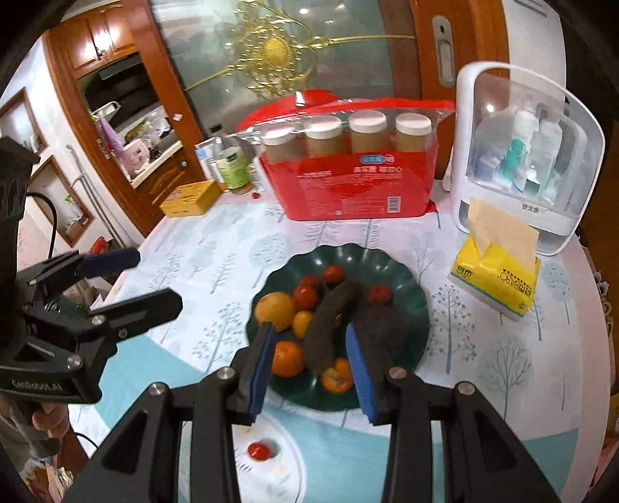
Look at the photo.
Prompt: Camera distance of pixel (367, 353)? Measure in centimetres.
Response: Around 8.9 cm.

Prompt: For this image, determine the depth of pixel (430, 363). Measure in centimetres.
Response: It's 24.6 cm away.

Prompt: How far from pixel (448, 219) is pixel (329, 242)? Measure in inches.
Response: About 9.0 in, straight-line.

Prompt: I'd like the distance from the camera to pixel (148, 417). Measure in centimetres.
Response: Looks like 4.9 cm.

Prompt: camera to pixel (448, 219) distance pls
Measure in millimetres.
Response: About 379 mm.

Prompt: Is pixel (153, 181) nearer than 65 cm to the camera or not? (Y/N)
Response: N

